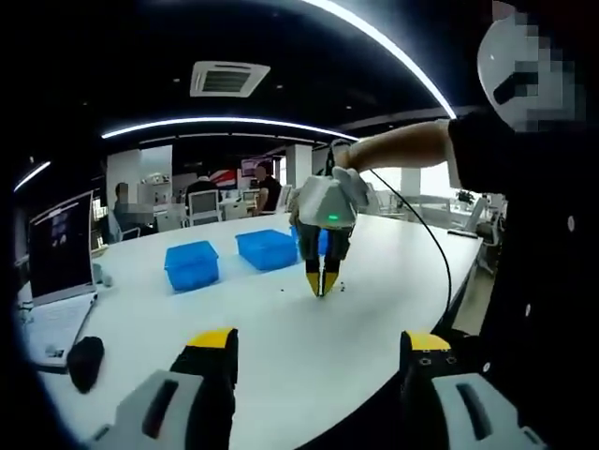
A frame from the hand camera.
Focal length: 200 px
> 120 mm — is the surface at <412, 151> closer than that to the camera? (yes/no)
No.
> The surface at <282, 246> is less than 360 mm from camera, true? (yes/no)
No.
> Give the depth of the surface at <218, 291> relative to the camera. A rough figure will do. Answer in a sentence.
That's 337 mm.
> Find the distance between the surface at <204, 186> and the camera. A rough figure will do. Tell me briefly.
About 2347 mm.
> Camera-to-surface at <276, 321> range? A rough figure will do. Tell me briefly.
Roughly 262 mm from the viewpoint.
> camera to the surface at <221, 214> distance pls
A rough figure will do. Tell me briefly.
2872 mm from the camera.
